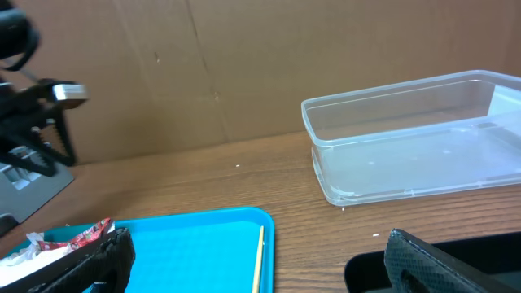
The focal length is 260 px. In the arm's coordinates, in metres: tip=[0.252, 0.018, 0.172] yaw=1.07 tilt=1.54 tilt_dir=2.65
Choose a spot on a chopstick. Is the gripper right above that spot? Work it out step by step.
Chopstick: pixel (261, 233)
Where the gripper would land: below the image
Offset right in the image ≈ -0.034 m
Offset up in the image ≈ 0.192 m
Image right, in the arm's axes = (cos(yaw), sin(yaw)) = (cos(1.07), sin(1.07)) = (0.480, 0.877)
Image up, in the arm's axes = (-sin(yaw), cos(yaw)) = (-0.877, 0.480)
Move = offset right × image right + offset up × image up = -0.034 × (0.480, 0.877) + 0.192 × (-0.877, 0.480) = (-0.185, 0.062) m
Target = tip + move = (0.252, 0.018) + (-0.185, 0.062) = (0.067, 0.080) m
Length of the move = √((-0.185)² + 0.062²) = 0.195 m
Lined up (within 0.02 m)? 0.195 ≥ 0.02, so no
